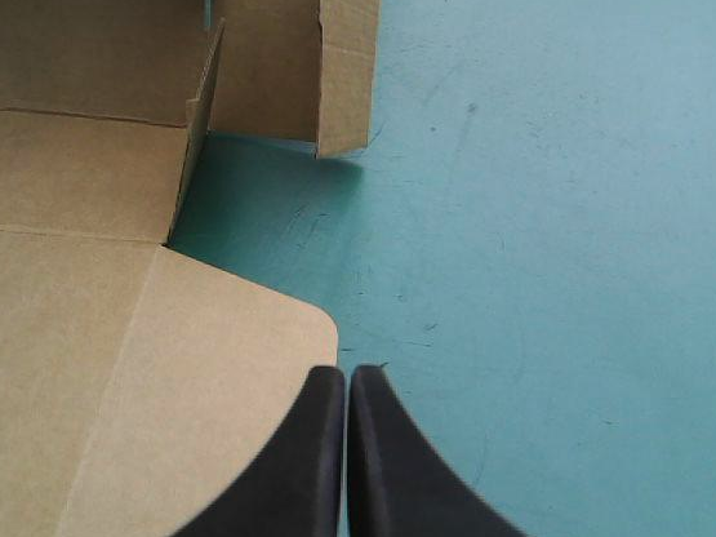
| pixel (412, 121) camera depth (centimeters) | 42 |
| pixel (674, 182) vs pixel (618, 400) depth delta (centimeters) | 10 |
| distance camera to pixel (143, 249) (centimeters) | 32 |
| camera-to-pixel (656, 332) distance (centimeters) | 33 |
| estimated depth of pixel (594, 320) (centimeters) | 33 |
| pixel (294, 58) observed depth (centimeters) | 36 |
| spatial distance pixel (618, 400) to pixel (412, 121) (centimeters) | 21 |
